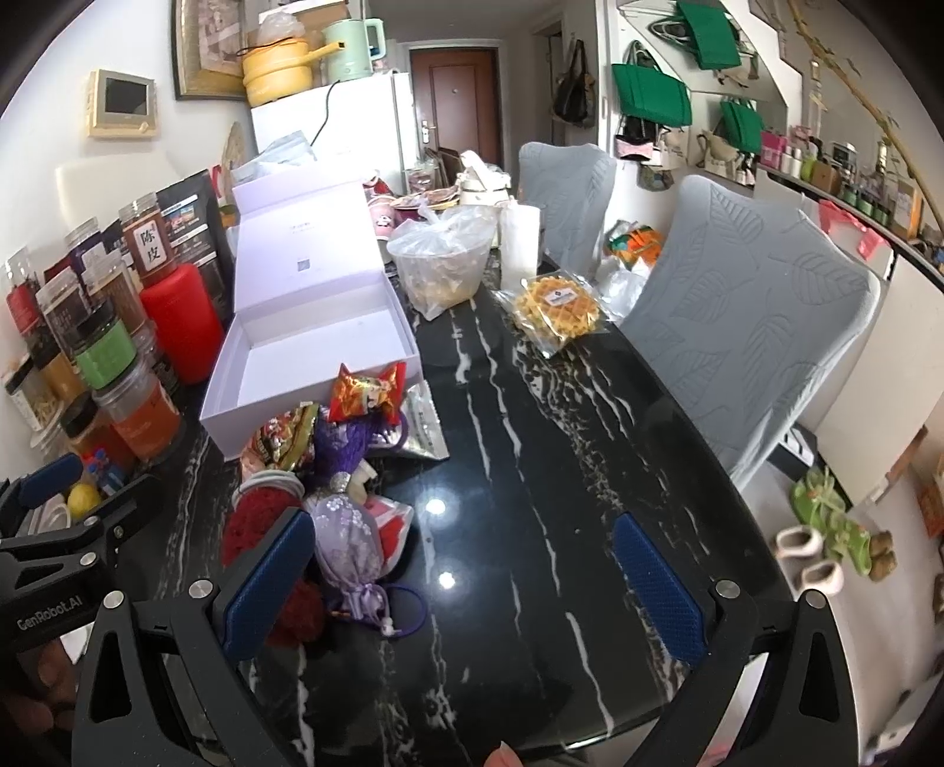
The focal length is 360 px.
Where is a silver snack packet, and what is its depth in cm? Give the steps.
Position in the image: (418, 438)
Edges: (408, 455), (414, 385)
Size in the image = sqrt((414 - 408)**2 + (455 - 385)**2) = 70 px
True size ~ 6.1 cm
Distance = focal length * true size / size in the image = 360 * 6.1 / 70 = 31.4 cm
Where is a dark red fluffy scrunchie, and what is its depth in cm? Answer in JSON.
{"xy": [300, 624], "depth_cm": 16.7}
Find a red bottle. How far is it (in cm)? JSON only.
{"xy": [178, 304], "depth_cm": 33.8}
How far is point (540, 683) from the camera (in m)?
0.169
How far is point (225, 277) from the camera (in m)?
0.460
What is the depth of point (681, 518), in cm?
24.1
